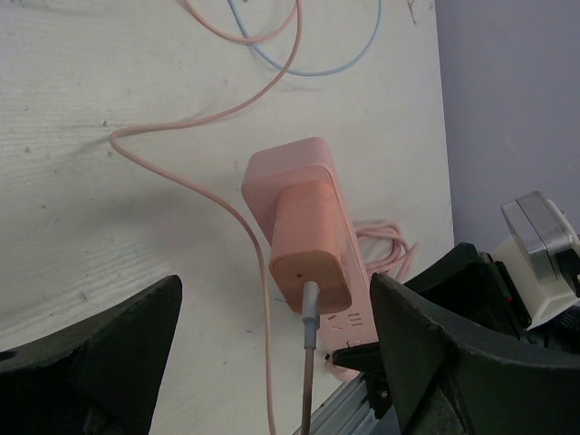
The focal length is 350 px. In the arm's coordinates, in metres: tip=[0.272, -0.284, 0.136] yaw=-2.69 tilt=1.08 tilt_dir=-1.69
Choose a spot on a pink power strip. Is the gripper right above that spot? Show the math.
Pink power strip: at (278, 168)
Where the gripper would land: (276, 278)
Error right in the picture ≈ 0.009 m
Error up in the picture ≈ 0.048 m
Picture right, in the arm's axes = (cos(yaw), sin(yaw)) = (cos(-2.69), sin(-2.69)) = (-0.900, -0.436)
Picture up, in the arm's axes = (-sin(yaw), cos(yaw)) = (0.436, -0.900)
Move = error right * picture right + error up * picture up = 0.009 * (-0.900, -0.436) + 0.048 * (0.436, -0.900) = (0.013, -0.047) m
Target = tip + move = (0.272, -0.284) + (0.013, -0.047) = (0.285, -0.331) m
Distance to move = sqrt(0.013^2 + (-0.047)^2) = 0.049 m
Lined up (within 0.02 m)? 0.049 >= 0.02, so no
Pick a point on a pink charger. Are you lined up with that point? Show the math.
Pink charger: at (291, 189)
Where the gripper would land: (276, 278)
Error right in the picture ≈ 0.011 m
Error up in the picture ≈ 0.038 m
Picture right, in the arm's axes = (cos(yaw), sin(yaw)) = (cos(-2.69), sin(-2.69)) = (-0.900, -0.436)
Picture up, in the arm's axes = (-sin(yaw), cos(yaw)) = (0.436, -0.900)
Move = error right * picture right + error up * picture up = 0.011 * (-0.900, -0.436) + 0.038 * (0.436, -0.900) = (0.007, -0.039) m
Target = tip + move = (0.272, -0.284) + (0.007, -0.039) = (0.279, -0.323) m
Distance to move = sqrt(0.007^2 + (-0.039)^2) = 0.040 m
Lined up (within 0.02 m)? 0.040 >= 0.02, so no
